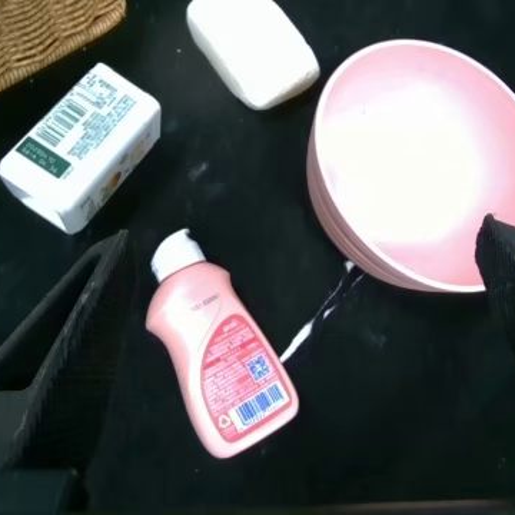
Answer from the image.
- the pink bottle how wide
Use m. Roughly is fine.
= 0.04
- The pink bottle @ <241, 399> and the white lid @ <178, 255>: distance (m)? Roughly is fine.
= 0.08
- So how far away from us is the pink bottle in this picture (m)? Roughly is fine.
= 0.23
